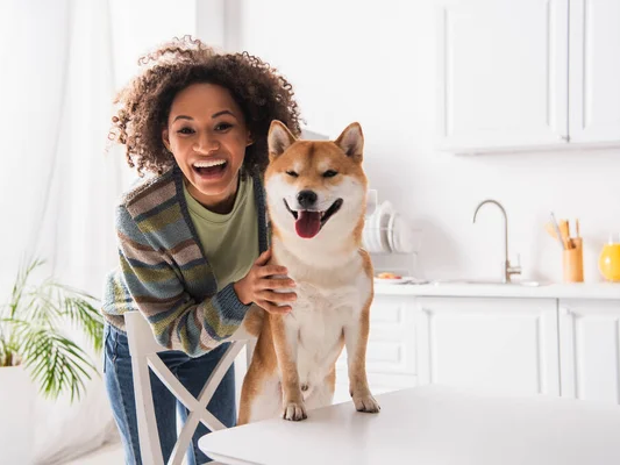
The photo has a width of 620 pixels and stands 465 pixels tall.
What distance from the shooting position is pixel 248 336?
1460 mm

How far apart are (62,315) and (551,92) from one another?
2418mm

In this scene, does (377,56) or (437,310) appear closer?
(437,310)

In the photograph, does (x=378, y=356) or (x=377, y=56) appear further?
(x=377, y=56)

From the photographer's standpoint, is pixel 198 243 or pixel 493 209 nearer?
pixel 198 243

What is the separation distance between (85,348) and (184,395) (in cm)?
226

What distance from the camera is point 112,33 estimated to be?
12.1 ft

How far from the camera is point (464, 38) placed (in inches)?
127

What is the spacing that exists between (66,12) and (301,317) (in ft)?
9.15

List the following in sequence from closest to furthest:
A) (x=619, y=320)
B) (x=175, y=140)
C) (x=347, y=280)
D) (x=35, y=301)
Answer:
(x=347, y=280), (x=175, y=140), (x=619, y=320), (x=35, y=301)

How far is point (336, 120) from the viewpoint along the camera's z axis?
12.7 feet

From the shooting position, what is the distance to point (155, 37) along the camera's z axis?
3.69m

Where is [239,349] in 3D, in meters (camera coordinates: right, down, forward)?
(-0.16, 0.26, 1.51)

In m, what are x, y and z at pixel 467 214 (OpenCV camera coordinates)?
(0.81, -0.09, 3.60)

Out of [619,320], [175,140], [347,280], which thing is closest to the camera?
[347,280]

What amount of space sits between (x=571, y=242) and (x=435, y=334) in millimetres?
846

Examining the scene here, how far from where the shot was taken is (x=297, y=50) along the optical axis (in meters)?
3.95

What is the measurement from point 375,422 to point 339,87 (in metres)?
3.00

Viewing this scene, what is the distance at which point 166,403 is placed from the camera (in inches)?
64.0

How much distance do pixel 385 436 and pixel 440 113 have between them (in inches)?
99.6

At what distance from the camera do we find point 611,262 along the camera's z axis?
3.15 metres

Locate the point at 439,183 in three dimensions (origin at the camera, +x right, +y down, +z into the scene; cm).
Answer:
(68, -26, 365)

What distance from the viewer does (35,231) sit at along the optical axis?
3.18 metres
